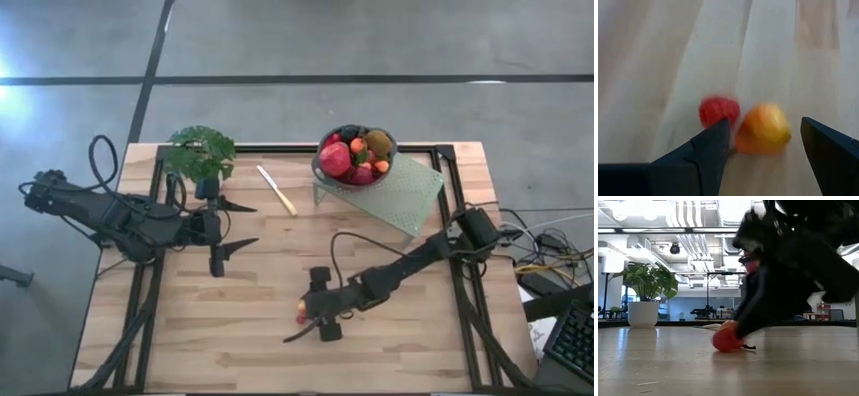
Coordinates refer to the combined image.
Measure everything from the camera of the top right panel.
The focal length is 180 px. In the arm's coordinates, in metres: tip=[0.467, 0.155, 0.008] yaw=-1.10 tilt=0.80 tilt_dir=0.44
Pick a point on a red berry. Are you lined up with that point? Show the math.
Red berry: pixel (718, 111)
Spot straight below the gripper: (769, 126)
Offset right in the image ~ -0.032 m
Offset up in the image ~ 0.008 m
Image right, in the arm's axes = (cos(yaw), sin(yaw)) = (cos(-1.10), sin(-1.10)) = (0.454, -0.891)
Image up, in the arm's axes = (-sin(yaw), cos(yaw)) = (0.891, 0.454)
Move = offset right * image right + offset up * image up = -0.032 * (0.454, -0.891) + 0.008 * (0.891, 0.454) = (-0.007, 0.032) m
New position = tip + move = (0.467, 0.155) + (-0.007, 0.032) = (0.460, 0.187) m
Length of the move = sqrt((-0.007)**2 + 0.032**2) = 0.033 m
Lined up (within 0.02 m)? 0.033 >= 0.02, so no
